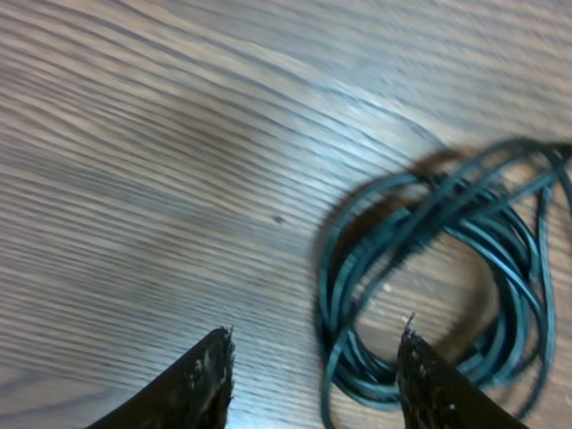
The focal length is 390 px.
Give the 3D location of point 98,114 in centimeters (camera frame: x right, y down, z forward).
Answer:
(-7.7, -4.1, 16.7)

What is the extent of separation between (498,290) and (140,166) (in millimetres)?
180

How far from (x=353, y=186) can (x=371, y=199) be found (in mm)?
11

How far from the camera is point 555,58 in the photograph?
0.179 meters

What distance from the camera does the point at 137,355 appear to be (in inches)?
7.06

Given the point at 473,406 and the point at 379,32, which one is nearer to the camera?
the point at 473,406

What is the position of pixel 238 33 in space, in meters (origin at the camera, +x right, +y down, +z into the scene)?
(-0.020, -0.077, 0.167)

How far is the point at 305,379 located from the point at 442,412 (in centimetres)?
13.4

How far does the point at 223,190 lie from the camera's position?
0.174 meters

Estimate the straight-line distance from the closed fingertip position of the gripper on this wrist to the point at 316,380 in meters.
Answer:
0.104

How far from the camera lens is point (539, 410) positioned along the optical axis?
0.200m

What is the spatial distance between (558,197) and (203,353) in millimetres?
194

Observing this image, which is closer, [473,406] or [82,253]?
[473,406]

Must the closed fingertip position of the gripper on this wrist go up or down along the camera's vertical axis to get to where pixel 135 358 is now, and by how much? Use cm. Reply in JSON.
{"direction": "down", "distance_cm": 3.1}

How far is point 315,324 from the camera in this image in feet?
0.604

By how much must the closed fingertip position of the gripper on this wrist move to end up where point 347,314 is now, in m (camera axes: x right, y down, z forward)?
(0.021, 0.012, 0.083)

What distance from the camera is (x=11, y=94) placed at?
164mm

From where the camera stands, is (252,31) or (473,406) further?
(252,31)

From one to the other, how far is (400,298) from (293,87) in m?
0.112

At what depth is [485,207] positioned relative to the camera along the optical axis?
17.5 cm

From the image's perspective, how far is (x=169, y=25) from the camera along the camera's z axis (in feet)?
0.542

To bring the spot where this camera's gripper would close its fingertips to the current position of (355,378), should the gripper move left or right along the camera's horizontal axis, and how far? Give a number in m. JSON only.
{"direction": "right", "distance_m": 0.026}

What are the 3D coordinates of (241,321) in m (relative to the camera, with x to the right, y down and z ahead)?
(-0.020, 0.049, 0.181)

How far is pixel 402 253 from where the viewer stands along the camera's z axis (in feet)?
0.584

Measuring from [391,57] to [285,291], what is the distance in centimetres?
11.8
